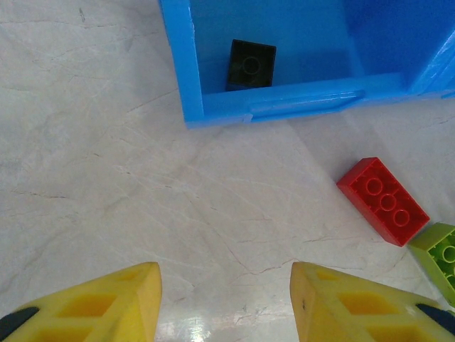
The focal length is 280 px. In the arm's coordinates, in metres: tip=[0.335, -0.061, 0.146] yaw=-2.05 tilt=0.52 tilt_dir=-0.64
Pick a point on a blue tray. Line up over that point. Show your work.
Blue tray: at (284, 102)
Spot straight below the gripper: (209, 226)
Gap right in the picture ≈ 0.043 m
Gap up in the picture ≈ 0.081 m
Picture right, in the arm's axes = (cos(yaw), sin(yaw)) = (cos(-2.05), sin(-2.05)) = (-0.461, -0.887)
Picture up, in the arm's axes = (-sin(yaw), cos(yaw)) = (0.887, -0.461)
Move = gap right * picture right + gap up * picture up = 0.043 * (-0.461, -0.887) + 0.081 * (0.887, -0.461) = (0.052, -0.075) m
New position = tip + move = (0.335, -0.061) + (0.052, -0.075) = (0.387, -0.136) m
Distance to move = sqrt(0.052^2 + (-0.075)^2) = 0.091 m
Lined up before moving (within 0.02 m)? 0.091 >= 0.02, so no
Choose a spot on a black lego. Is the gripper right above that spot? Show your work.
Black lego: at (252, 65)
Spot straight below the gripper: (209, 226)
Gap right in the picture ≈ 0.029 m
Gap up in the picture ≈ 0.116 m
Picture right, in the arm's axes = (cos(yaw), sin(yaw)) = (cos(-2.05), sin(-2.05)) = (-0.461, -0.887)
Picture up, in the arm's axes = (-sin(yaw), cos(yaw)) = (0.887, -0.461)
Move = gap right * picture right + gap up * picture up = 0.029 * (-0.461, -0.887) + 0.116 * (0.887, -0.461) = (0.090, -0.079) m
New position = tip + move = (0.335, -0.061) + (0.090, -0.079) = (0.425, -0.140) m
Distance to move = sqrt(0.090^2 + (-0.079)^2) = 0.120 m
Lined up (within 0.02 m)? 0.120 >= 0.02, so no
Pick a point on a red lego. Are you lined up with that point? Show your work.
Red lego: at (382, 201)
Spot straight below the gripper: (209, 226)
Gap right in the picture ≈ 0.130 m
Gap up in the picture ≈ 0.018 m
Picture right, in the arm's axes = (cos(yaw), sin(yaw)) = (cos(-2.05), sin(-2.05)) = (-0.461, -0.887)
Picture up, in the arm's axes = (-sin(yaw), cos(yaw)) = (0.887, -0.461)
Move = gap right * picture right + gap up * picture up = 0.130 * (-0.461, -0.887) + 0.018 * (0.887, -0.461) = (-0.044, -0.124) m
New position = tip + move = (0.335, -0.061) + (-0.044, -0.124) = (0.291, -0.185) m
Distance to move = sqrt((-0.044)^2 + (-0.124)^2) = 0.132 m
Lined up (within 0.02 m)? 0.132 >= 0.02, so no
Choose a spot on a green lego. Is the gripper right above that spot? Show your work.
Green lego: at (444, 256)
Spot straight below the gripper: (209, 226)
Gap right in the picture ≈ 0.182 m
Gap up in the picture ≈ -0.025 m
Picture right, in the arm's axes = (cos(yaw), sin(yaw)) = (cos(-2.05), sin(-2.05)) = (-0.461, -0.887)
Picture up, in the arm's axes = (-sin(yaw), cos(yaw)) = (0.887, -0.461)
Move = gap right * picture right + gap up * picture up = 0.182 * (-0.461, -0.887) + (-0.025) * (0.887, -0.461) = (-0.106, -0.150) m
New position = tip + move = (0.335, -0.061) + (-0.106, -0.150) = (0.229, -0.211) m
Distance to move = sqrt((-0.106)^2 + (-0.150)^2) = 0.184 m
Lined up (within 0.02 m)? 0.184 >= 0.02, so no
